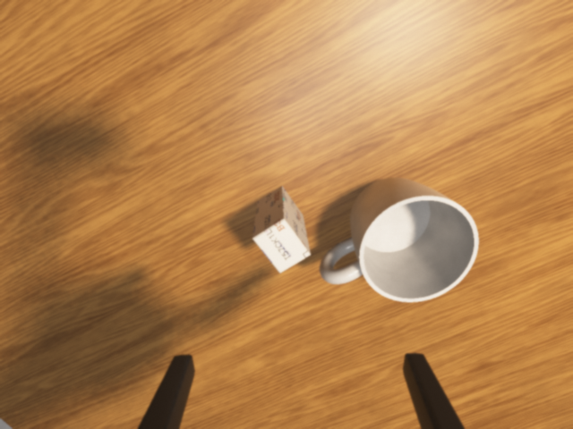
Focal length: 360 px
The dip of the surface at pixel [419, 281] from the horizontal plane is 87°.
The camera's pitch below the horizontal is 68°.
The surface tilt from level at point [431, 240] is 82°.
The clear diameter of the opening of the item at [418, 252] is 6.8 centimeters.
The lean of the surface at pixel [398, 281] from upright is 4°.
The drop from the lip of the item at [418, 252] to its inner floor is 5.5 centimeters.
